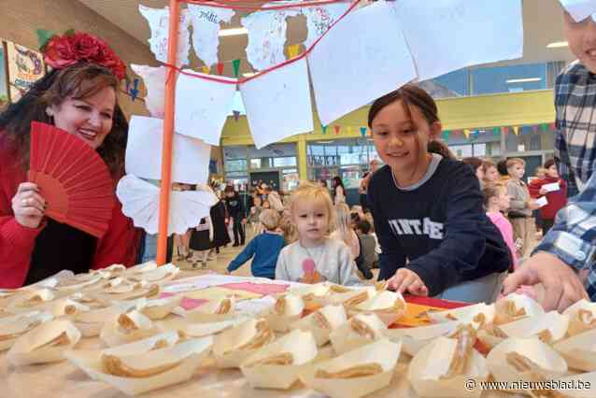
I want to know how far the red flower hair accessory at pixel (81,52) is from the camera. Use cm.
Approx. 173.1 centimetres.
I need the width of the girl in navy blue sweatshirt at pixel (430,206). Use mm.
Approx. 306 millimetres.
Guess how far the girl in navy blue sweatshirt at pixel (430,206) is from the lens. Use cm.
Approx. 170.5 centimetres.
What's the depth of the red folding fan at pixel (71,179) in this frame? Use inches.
Approx. 60.2 inches.
